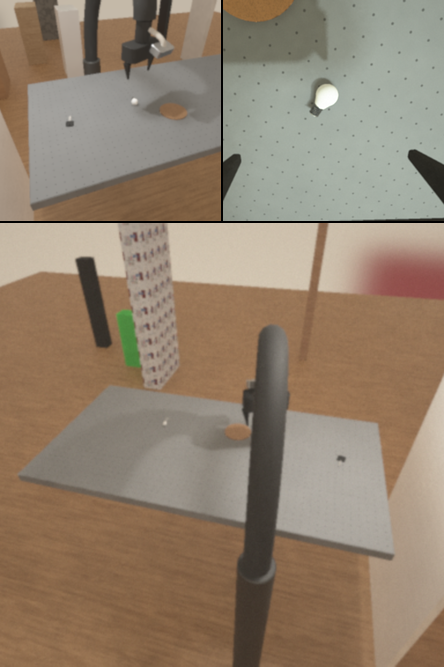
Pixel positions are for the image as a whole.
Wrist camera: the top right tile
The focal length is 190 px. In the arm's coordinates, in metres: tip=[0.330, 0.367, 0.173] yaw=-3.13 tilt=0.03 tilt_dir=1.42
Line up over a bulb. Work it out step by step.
Bulb: at (324, 99)
Going straight down, the gripper lands at: (315, 94)
Offset right in the picture ≈ 0.008 m
Offset up in the picture ≈ 0.002 m
Picture right, in the arm's axes = (cos(yaw), sin(yaw)) = (cos(-3.13), sin(-3.13)) = (-1.000, -0.012)
Picture up, in the arm's axes = (-sin(yaw), cos(yaw)) = (0.012, -1.000)
Move = offset right × picture right + offset up × picture up = 0.008 × (-1.000, -0.012) + 0.002 × (0.012, -1.000) = (-0.008, -0.002) m
Goal = tip + move = (0.330, 0.367) + (-0.008, -0.002) = (0.322, 0.365) m
Length of the move = √((-0.008)² + (-0.002)²) = 0.008 m
Lined up before moving (within 0.02 m)? 0.008 < 0.02, so yes
